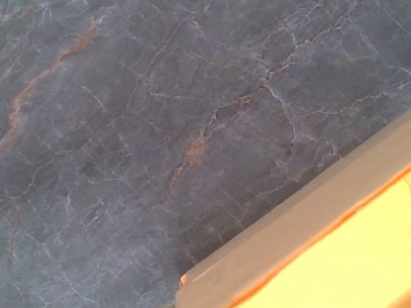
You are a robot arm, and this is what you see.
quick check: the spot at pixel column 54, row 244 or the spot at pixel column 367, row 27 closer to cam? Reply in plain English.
The spot at pixel column 54, row 244, I think.
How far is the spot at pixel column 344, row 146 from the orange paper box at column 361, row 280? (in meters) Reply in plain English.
~0.080 m
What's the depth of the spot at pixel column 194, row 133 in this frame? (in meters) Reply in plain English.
Depth: 0.241 m.
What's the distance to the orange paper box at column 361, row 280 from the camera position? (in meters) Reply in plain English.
I'd estimate 0.211 m.
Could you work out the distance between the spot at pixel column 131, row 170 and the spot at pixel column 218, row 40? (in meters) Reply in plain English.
Looks like 0.100 m.
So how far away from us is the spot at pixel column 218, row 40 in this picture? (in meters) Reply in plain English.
0.254 m.
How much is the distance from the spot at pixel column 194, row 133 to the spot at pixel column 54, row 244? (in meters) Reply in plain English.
The distance is about 0.107 m.
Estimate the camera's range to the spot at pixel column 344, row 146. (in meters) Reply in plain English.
Its depth is about 0.245 m.
